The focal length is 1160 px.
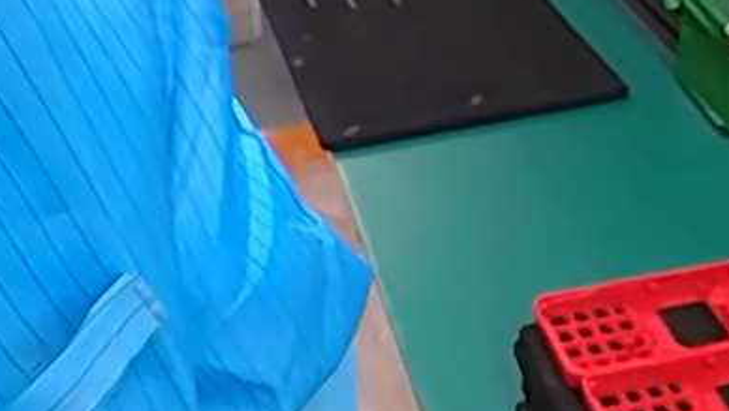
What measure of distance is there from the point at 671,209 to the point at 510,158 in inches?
5.07

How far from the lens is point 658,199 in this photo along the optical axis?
0.843 meters

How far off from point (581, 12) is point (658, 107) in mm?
160

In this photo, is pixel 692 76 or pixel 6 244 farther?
pixel 692 76

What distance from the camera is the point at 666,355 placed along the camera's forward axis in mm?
588

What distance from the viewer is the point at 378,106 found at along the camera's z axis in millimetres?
956

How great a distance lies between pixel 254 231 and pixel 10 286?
10.5 centimetres

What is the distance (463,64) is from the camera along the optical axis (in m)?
0.965

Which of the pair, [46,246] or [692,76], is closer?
[46,246]

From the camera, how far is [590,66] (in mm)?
953

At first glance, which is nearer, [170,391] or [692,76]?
[170,391]

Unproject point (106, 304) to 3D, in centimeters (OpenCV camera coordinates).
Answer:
(-4.1, 1.6, 18.6)

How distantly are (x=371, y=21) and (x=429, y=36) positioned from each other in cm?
6.5

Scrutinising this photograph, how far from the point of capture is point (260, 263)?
282 mm

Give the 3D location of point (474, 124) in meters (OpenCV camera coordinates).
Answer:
(0.087, -0.065, 0.924)

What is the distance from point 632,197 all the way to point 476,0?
27.9cm

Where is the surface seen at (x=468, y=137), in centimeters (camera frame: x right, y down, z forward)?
(8.1, -5.3, 90.8)

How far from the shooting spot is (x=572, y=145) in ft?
2.909

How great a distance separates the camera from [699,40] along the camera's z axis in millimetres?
922

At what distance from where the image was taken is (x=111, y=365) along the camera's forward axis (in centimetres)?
18.3

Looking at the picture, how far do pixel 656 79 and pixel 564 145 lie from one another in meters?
0.105

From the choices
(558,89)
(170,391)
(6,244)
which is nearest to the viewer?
(6,244)

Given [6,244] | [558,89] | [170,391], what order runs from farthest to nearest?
[558,89] → [170,391] → [6,244]
